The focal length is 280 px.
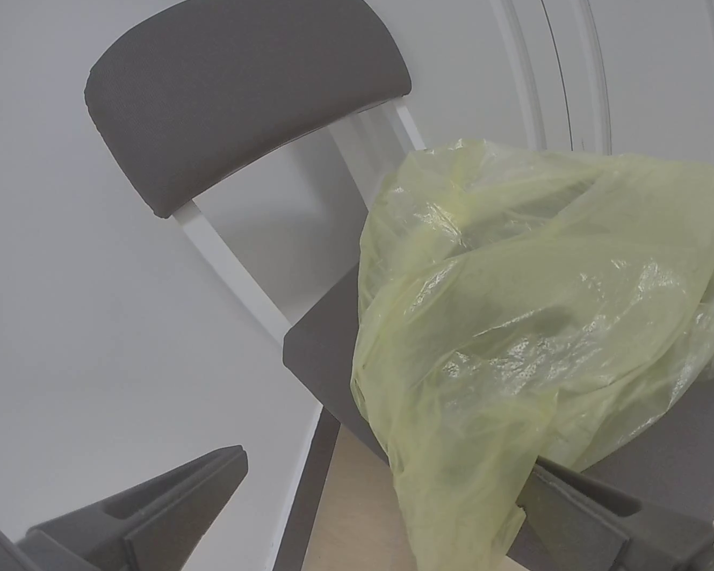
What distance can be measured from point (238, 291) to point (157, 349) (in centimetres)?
20.4

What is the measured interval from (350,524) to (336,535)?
0.04 metres

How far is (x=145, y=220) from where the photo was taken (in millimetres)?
367

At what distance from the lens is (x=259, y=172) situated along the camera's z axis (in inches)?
22.98

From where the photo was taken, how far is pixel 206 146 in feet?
0.73

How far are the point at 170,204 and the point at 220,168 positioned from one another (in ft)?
0.18

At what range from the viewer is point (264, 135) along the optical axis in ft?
0.83

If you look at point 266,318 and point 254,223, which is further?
point 254,223

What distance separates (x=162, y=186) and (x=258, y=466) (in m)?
0.49

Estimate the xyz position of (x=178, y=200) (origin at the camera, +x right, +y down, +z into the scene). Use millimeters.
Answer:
(-163, -80, 227)

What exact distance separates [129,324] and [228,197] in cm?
29.8

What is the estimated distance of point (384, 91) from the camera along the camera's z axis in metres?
0.34

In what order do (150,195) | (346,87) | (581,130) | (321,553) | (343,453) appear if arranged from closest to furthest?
(150,195)
(346,87)
(581,130)
(321,553)
(343,453)

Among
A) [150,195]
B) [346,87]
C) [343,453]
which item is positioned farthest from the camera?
[343,453]

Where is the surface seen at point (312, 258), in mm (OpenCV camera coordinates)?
(-115, -72, 719)

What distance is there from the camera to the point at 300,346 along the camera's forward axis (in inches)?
11.69

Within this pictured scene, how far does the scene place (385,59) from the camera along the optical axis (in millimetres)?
332

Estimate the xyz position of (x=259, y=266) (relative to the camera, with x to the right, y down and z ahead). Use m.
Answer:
(-0.205, -0.042, 0.573)

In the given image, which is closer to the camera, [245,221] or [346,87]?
[346,87]

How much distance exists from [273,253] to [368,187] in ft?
0.82

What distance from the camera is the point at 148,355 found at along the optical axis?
0.34 metres

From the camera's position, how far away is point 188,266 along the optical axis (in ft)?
1.39

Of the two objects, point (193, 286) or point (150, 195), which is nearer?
point (150, 195)
